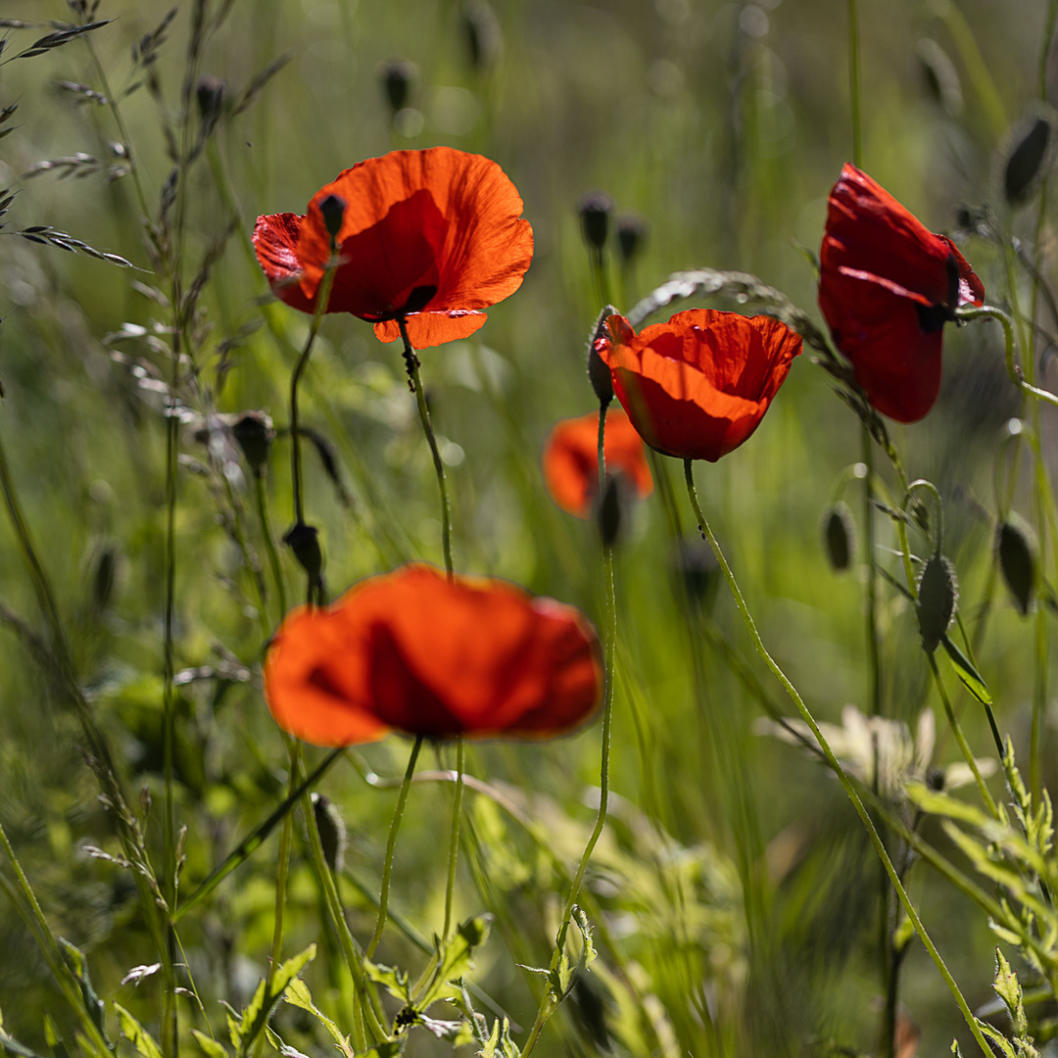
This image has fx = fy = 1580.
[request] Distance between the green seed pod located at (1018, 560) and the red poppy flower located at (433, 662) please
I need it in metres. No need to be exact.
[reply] 0.17m
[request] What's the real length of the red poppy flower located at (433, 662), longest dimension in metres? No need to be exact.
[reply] 0.05m
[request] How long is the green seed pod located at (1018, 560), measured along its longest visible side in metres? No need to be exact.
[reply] 0.02m
